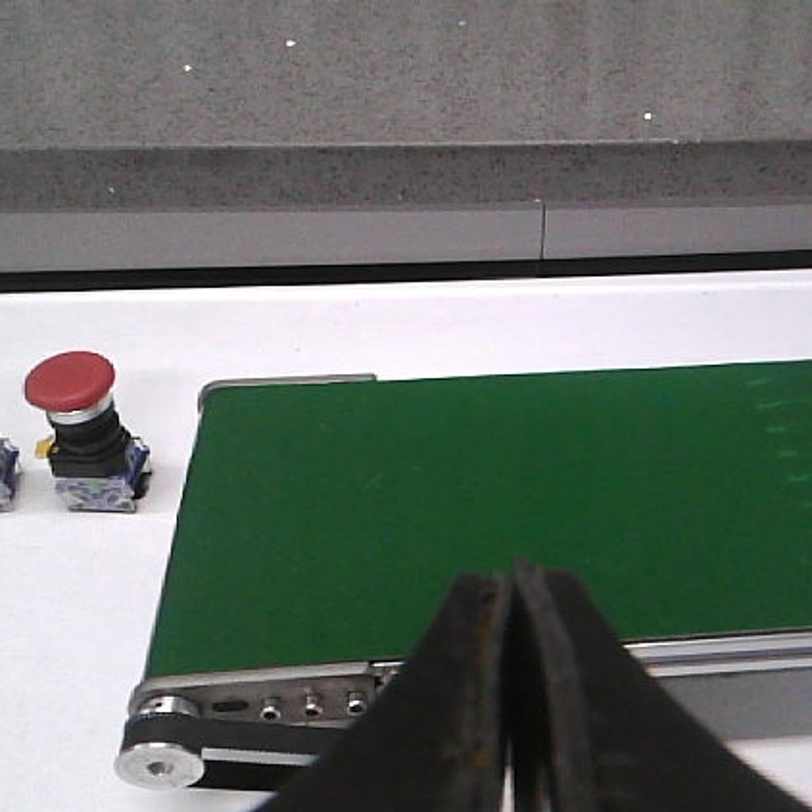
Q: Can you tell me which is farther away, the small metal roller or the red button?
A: the red button
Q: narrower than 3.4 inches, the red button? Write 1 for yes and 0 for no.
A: 1
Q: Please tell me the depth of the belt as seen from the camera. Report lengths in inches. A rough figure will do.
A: 15 inches
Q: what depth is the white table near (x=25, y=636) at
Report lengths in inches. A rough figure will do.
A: 16 inches
